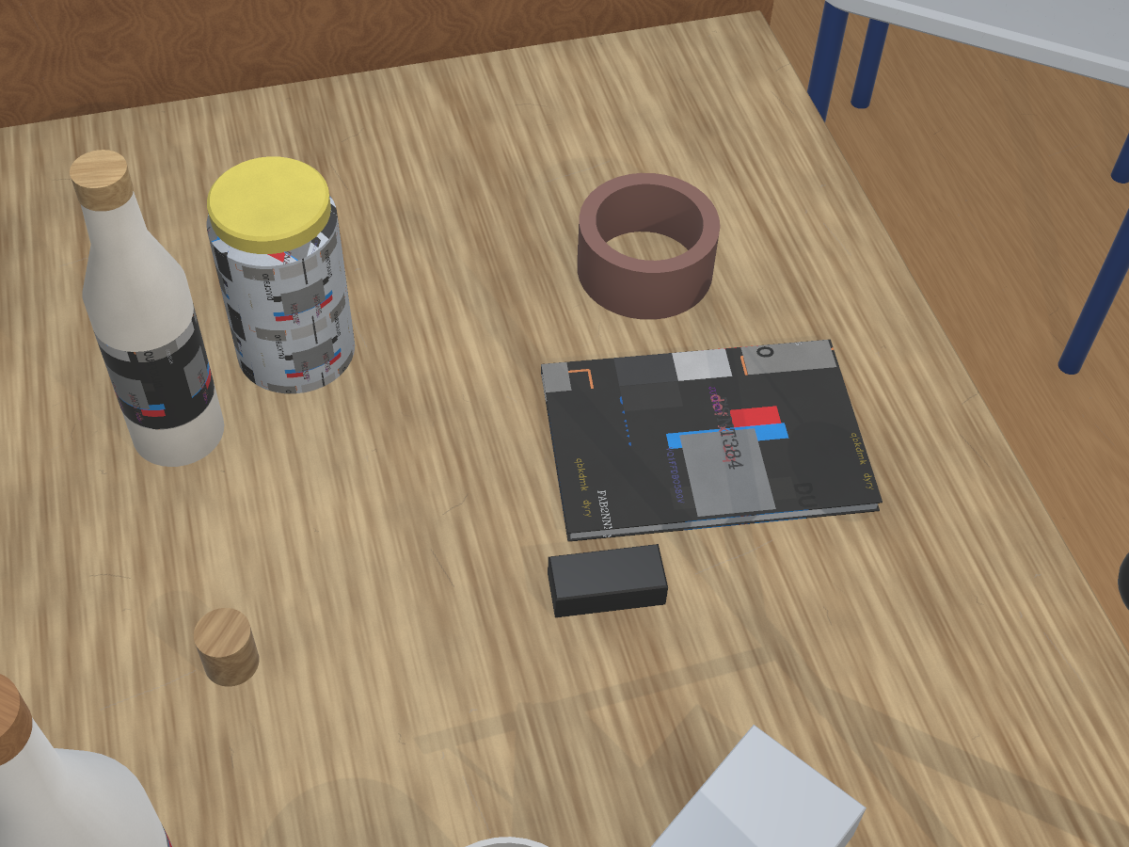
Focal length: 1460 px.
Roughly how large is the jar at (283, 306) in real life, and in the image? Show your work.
Real span ≈ 16.0 cm
Opposite edges: (262, 157), (296, 392)
Apparent span = √((296 − 262)² + (392 − 157)²) = 237 px
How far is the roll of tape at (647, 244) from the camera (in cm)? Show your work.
Real span ≈ 10.9 cm
Opposite edges: (644, 319), (651, 173)
Apparent span = √((651 − 644)² + (319 − 173)²) = 146 px
Distance = focal length × real span ÷ apparent span = 1460 × 10.9 ÷ 146 = 109.0 cm
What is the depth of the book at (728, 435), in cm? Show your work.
Real span ≈ 20.3 cm
Opposite edges: (553, 453), (856, 423)
Apparent span = √((856 − 553)² + (453 − 423)²) = 304 px
Distance = focal length × real span ÷ apparent span = 1460 × 20.3 ÷ 304 = 97.5 cm
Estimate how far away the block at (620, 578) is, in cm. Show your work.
Real span ≈ 6.9 cm
Opposite edges: (550, 587), (664, 573)
Apparent span = √((664 − 550)² + (587 − 573)²) = 115 px
Distance = focal length × real span ÷ apparent span = 1460 × 6.9 ÷ 115 = 87.6 cm
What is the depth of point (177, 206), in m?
1.090
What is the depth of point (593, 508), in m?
0.920
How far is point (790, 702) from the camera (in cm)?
85.3
